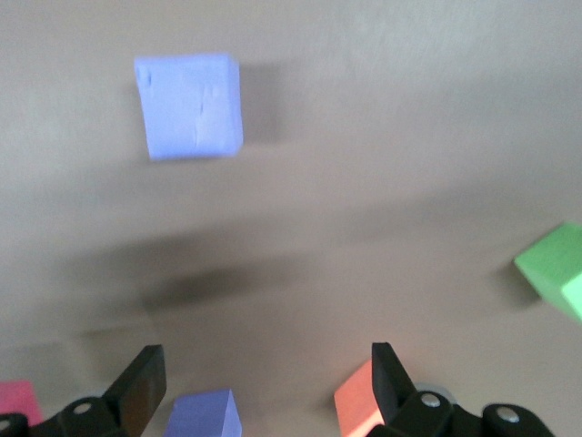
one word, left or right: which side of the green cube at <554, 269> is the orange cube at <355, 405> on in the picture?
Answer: left
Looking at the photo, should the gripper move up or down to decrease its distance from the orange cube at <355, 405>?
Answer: down
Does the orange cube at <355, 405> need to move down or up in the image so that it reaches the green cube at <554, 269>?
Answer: up
